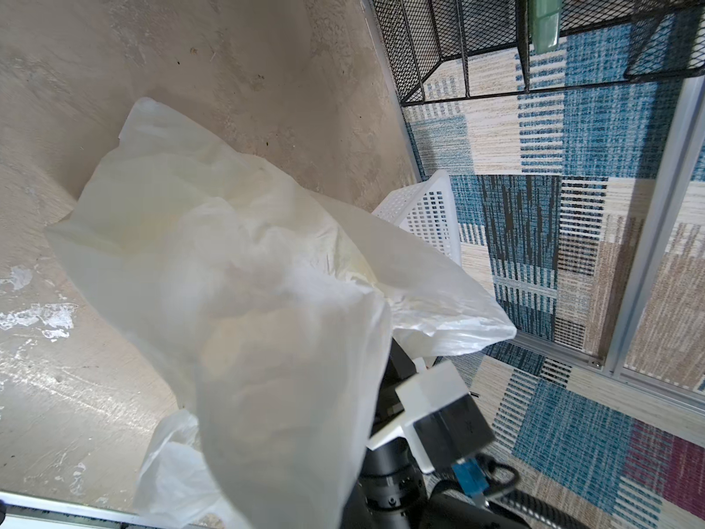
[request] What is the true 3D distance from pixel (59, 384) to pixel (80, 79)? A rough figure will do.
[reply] around 28 centimeters
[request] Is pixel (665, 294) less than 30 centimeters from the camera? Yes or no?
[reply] no
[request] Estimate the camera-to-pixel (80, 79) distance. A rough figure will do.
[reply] around 24 centimeters
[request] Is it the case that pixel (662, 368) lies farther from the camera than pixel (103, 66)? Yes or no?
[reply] yes
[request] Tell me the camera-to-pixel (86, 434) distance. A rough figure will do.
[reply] around 30 centimeters
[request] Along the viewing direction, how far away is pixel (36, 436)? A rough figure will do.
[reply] around 27 centimeters
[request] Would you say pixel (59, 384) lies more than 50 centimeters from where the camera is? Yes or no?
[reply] no
